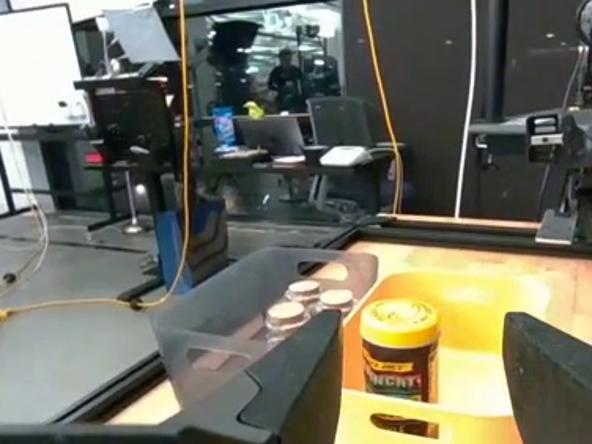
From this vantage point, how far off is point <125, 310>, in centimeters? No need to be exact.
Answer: 283 centimeters
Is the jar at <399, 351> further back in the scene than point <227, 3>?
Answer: no
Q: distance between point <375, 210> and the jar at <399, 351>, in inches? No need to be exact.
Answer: 92 inches
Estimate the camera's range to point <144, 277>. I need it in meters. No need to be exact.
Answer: 3.24 meters
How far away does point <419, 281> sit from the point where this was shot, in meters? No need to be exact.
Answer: 0.46 meters
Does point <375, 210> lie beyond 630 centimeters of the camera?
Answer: no
